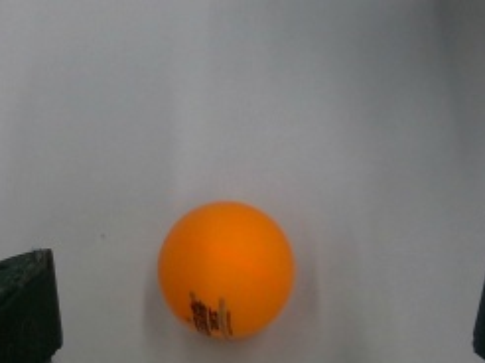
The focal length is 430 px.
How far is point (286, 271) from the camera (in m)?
0.12
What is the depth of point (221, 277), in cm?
11.3
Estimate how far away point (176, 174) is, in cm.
16.5
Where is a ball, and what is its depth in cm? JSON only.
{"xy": [225, 269], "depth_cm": 11.3}
